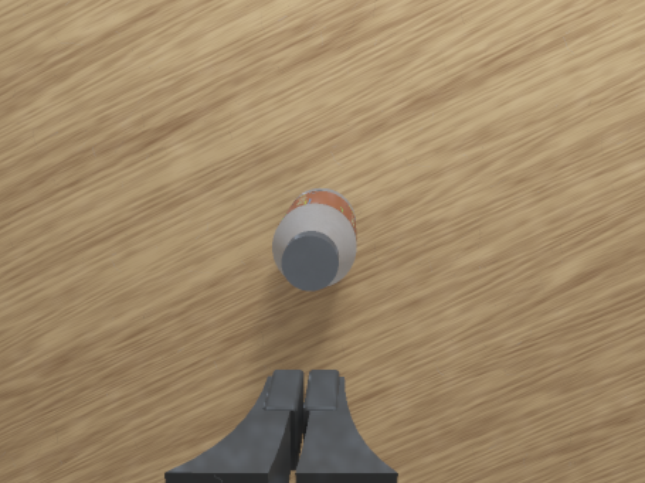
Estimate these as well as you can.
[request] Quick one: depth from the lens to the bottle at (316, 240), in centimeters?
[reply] About 32.1 centimetres.
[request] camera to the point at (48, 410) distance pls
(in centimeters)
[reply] About 48.0 centimetres.
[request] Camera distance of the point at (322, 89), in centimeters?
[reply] About 41.9 centimetres.
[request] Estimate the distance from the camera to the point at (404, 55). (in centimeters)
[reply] About 41.1 centimetres.
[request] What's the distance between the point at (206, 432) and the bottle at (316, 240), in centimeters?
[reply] About 23.1 centimetres.
